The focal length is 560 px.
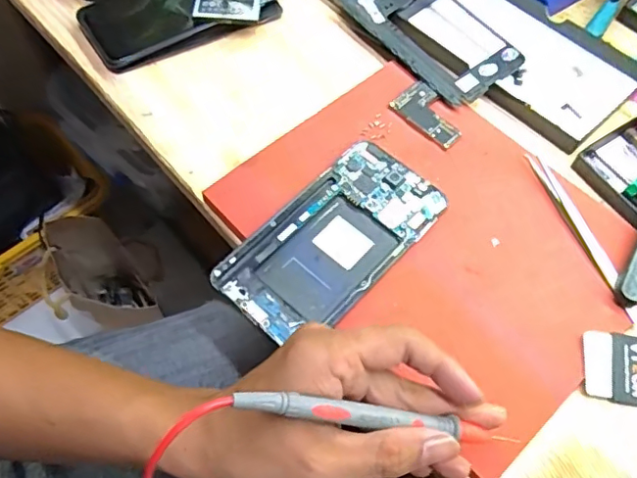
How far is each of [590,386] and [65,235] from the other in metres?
0.804

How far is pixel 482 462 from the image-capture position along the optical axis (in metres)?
0.297

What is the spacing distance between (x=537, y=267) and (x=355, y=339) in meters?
0.161

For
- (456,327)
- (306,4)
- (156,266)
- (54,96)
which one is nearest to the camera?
(456,327)

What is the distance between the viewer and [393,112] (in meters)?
0.411

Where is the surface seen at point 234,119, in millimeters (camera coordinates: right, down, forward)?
(-61, -87, 407)

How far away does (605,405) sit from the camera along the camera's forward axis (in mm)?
318

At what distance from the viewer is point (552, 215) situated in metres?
0.371

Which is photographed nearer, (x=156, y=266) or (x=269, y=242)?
(x=269, y=242)

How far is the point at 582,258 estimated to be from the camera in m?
0.357

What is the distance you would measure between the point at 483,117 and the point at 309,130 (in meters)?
0.131

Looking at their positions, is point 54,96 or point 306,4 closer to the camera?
point 306,4

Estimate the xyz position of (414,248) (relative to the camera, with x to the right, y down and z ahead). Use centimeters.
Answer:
(6.1, 0.6, 35.4)

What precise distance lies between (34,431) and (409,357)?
196 mm

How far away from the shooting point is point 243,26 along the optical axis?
458 mm

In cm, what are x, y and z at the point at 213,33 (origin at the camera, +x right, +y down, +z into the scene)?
(-8.6, -16.8, 45.6)

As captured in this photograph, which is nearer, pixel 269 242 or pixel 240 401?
pixel 240 401

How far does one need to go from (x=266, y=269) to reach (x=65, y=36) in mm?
281

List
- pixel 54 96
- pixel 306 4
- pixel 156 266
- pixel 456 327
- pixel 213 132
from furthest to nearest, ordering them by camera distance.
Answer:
1. pixel 54 96
2. pixel 156 266
3. pixel 306 4
4. pixel 213 132
5. pixel 456 327

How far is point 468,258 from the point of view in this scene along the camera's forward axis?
354 millimetres

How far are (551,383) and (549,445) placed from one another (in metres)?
0.034

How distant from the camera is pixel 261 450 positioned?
9.82 inches

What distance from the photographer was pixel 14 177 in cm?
103.2
